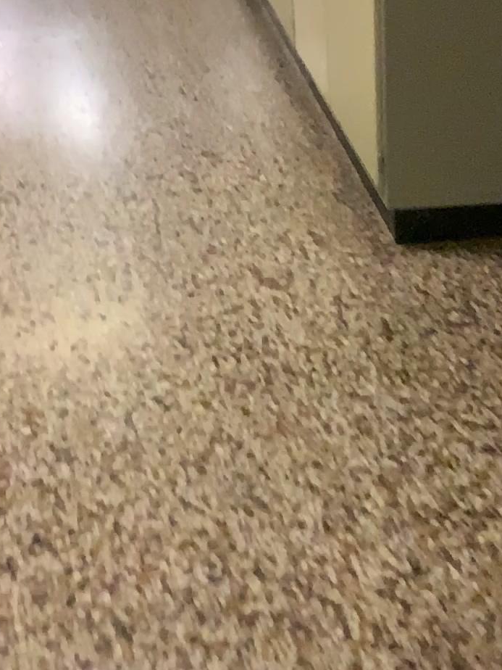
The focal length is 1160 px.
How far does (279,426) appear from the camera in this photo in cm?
232

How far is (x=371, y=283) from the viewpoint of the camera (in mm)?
2770

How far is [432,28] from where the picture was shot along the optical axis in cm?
265

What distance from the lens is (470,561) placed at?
6.40 feet

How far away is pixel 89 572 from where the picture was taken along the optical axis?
201 centimetres

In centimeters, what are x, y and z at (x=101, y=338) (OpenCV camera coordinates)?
(-34, 1, 265)

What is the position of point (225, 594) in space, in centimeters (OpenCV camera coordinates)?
(-4, 43, 194)

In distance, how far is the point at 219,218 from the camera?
3.13 meters

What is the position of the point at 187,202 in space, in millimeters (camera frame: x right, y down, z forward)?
(-177, -371, 3234)

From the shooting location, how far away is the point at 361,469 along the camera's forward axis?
218cm

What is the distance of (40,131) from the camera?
3786 millimetres

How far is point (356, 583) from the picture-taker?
1929mm
